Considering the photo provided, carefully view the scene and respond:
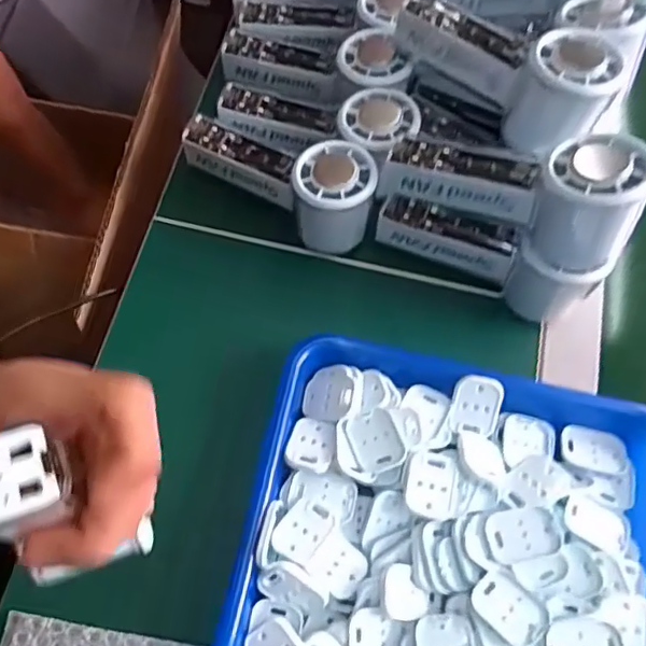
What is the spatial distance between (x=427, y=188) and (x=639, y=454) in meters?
0.215

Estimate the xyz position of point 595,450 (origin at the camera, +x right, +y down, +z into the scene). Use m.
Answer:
(0.173, 0.083, 0.398)

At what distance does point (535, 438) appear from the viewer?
1.313 ft

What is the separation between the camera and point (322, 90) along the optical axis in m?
0.490

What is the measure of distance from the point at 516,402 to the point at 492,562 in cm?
10.6

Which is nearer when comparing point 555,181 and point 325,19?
point 555,181

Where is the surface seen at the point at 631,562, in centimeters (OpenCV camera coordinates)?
(17.7, 14.0, 35.5)

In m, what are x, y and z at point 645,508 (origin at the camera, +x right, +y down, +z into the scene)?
(0.199, 0.117, 0.387)

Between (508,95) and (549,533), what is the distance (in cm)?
28.4

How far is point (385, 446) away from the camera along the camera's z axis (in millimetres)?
367

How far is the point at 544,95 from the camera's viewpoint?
41.0cm

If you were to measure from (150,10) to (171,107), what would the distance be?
15.2 cm

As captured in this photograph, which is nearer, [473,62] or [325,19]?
[473,62]

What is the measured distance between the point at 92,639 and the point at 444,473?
22.8 centimetres

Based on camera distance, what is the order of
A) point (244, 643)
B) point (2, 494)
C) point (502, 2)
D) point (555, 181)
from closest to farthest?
1. point (2, 494)
2. point (244, 643)
3. point (555, 181)
4. point (502, 2)

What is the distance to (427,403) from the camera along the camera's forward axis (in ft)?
1.299

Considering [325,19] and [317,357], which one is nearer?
[317,357]

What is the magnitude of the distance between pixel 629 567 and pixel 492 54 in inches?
13.05

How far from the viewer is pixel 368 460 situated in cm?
36.4

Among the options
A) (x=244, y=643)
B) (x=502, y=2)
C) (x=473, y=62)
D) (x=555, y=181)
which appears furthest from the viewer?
(x=502, y=2)

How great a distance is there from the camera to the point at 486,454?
391 millimetres

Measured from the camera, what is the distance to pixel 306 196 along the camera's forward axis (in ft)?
1.368

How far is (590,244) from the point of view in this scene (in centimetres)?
37.9
